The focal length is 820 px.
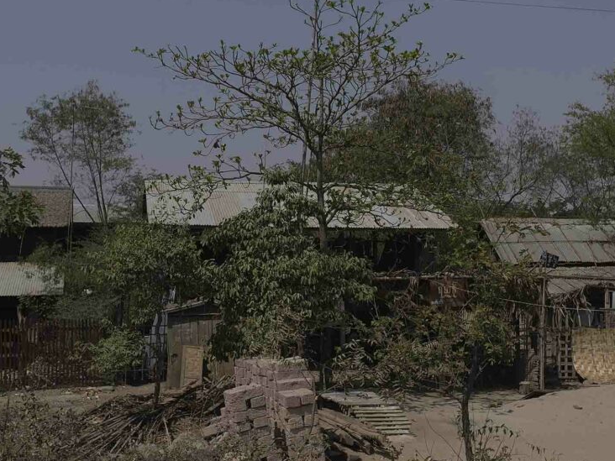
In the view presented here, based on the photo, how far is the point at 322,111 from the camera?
653 inches

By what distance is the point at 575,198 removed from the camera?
37.0 m

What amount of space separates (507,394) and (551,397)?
4.64 ft

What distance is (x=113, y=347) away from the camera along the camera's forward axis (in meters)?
17.9

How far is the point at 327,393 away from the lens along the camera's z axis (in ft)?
48.3

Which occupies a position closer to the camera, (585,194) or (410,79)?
(410,79)

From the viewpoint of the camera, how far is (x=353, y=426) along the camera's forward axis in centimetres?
1207

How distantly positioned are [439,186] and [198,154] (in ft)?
16.4

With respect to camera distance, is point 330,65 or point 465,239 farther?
point 330,65

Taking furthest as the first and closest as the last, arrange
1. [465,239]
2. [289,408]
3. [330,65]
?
1. [330,65]
2. [465,239]
3. [289,408]

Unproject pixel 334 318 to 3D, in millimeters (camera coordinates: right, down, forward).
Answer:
(507, 1631, 15273)

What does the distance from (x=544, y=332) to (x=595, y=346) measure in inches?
54.6

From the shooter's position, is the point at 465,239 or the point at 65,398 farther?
the point at 65,398

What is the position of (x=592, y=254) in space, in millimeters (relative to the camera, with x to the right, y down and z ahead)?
(7811, 669, 22280)

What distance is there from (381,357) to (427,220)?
36.6ft

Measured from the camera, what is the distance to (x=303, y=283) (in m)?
15.0

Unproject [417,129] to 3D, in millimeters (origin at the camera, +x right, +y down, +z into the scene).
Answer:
(4209, -3841, 31202)

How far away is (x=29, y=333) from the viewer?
60.8ft

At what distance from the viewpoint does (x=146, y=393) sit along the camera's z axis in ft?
57.0

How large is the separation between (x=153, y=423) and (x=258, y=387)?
2.93 m

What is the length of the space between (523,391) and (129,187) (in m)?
21.0

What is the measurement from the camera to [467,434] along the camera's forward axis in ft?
27.8

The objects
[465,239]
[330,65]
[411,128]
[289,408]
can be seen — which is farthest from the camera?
[411,128]
